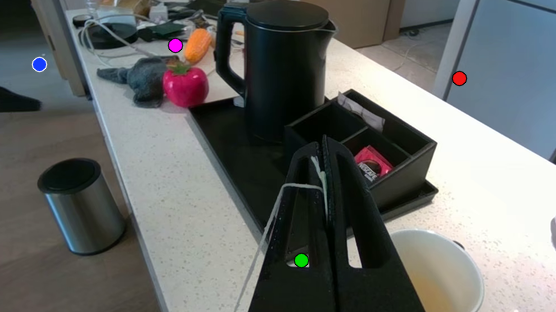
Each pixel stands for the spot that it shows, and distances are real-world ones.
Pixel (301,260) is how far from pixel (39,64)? 3.25 m.
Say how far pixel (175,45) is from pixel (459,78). 1.42 m.
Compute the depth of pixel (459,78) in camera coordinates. 1.76 m.
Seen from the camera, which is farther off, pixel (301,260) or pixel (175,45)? Pixel (175,45).
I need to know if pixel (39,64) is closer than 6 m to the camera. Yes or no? Yes.
